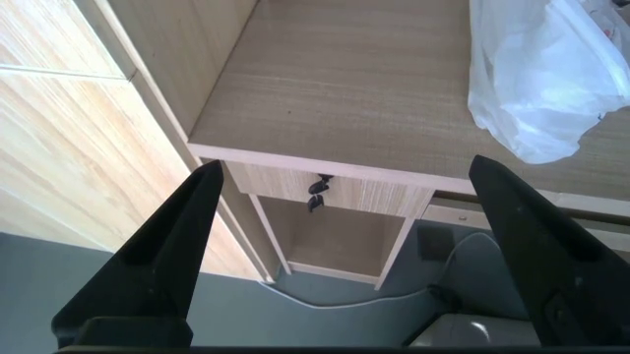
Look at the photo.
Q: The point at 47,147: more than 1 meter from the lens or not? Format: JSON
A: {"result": false}
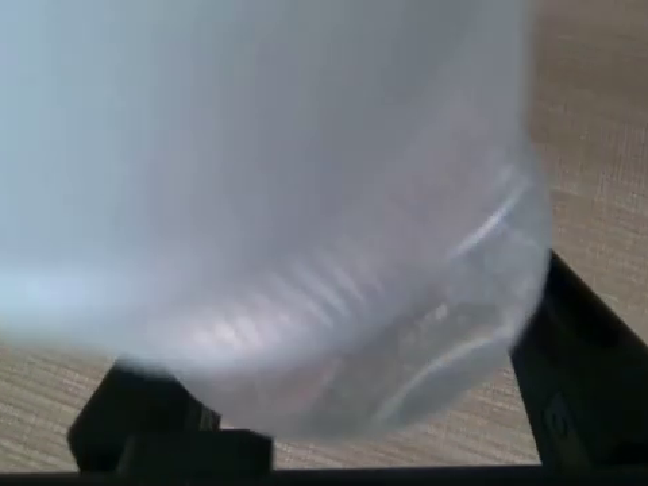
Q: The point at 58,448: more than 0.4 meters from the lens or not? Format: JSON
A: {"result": false}
